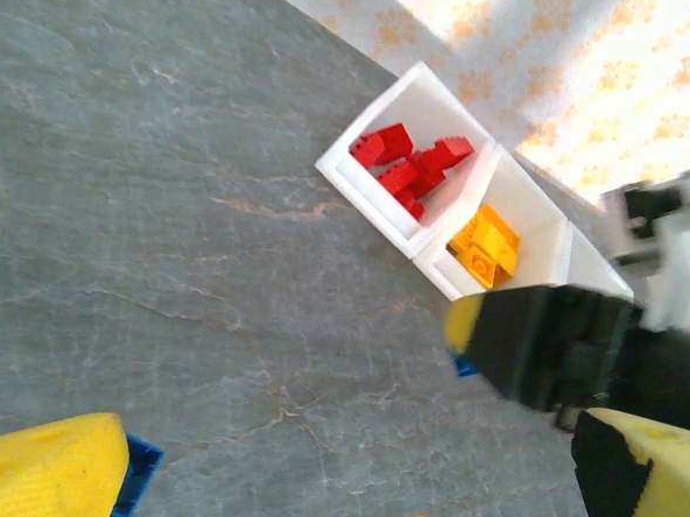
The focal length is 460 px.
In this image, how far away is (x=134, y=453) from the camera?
21.4 cm

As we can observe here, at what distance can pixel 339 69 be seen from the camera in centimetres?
53.4

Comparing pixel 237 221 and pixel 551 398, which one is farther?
pixel 237 221

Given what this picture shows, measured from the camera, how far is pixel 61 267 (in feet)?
0.879

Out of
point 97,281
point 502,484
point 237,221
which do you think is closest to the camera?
point 97,281

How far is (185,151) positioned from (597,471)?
34.5cm

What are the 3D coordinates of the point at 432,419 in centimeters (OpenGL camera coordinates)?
(7.3, -13.5, -38.0)

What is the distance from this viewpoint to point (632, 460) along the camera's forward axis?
7.3 cm

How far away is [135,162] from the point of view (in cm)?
32.7

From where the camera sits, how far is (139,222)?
30.9 centimetres

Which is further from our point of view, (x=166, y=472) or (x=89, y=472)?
(x=166, y=472)

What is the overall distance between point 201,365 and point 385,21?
19.18 inches

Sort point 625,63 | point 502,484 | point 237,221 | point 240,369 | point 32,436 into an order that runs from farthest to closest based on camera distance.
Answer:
point 625,63 → point 502,484 → point 237,221 → point 240,369 → point 32,436

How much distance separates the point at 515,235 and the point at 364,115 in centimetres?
25.7

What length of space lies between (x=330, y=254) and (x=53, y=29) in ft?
0.884

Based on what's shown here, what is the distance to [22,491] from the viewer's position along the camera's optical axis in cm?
6.8

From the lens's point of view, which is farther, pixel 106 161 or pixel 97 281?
pixel 106 161

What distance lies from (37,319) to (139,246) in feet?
0.246

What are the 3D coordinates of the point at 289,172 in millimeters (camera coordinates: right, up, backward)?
(-50, 77, -411)

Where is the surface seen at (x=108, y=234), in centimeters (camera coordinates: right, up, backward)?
(-15.2, 1.5, -29.3)

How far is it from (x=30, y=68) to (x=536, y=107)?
0.618 m

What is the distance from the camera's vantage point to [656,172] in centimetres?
75.9

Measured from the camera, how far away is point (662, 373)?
7.54 inches
